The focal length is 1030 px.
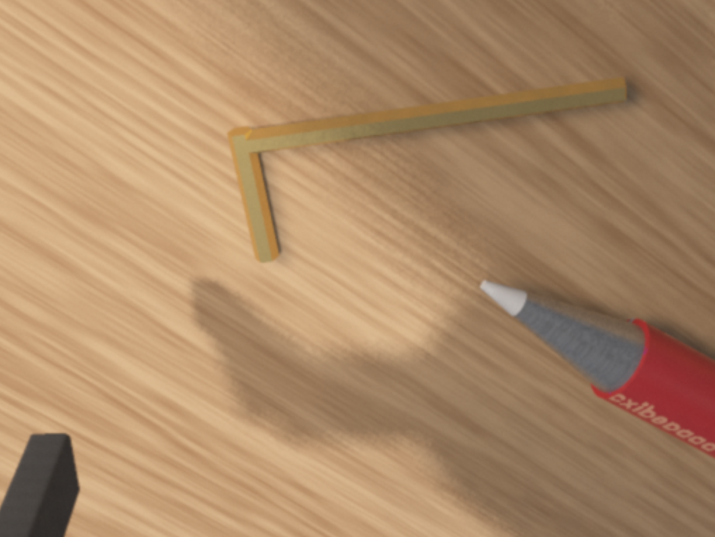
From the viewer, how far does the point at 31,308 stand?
0.213 m

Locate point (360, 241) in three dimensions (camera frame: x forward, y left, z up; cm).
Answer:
(20.5, -0.1, 0.5)

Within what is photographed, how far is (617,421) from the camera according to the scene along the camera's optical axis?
228mm

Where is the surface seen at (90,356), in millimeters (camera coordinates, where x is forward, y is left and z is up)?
(219, 57, -19)

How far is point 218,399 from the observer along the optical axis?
22.5cm

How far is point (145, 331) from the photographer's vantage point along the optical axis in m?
0.216

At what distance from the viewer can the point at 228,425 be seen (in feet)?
0.749

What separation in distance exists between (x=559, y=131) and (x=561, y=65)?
1.3cm

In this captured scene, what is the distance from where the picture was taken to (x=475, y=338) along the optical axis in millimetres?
217

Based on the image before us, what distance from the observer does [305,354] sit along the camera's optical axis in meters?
0.219

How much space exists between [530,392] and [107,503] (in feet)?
0.333

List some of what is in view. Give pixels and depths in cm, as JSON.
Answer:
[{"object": "hex key", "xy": [391, 124], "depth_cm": 18.8}, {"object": "marker", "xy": [677, 387], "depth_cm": 20.2}]

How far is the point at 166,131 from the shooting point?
0.193 m
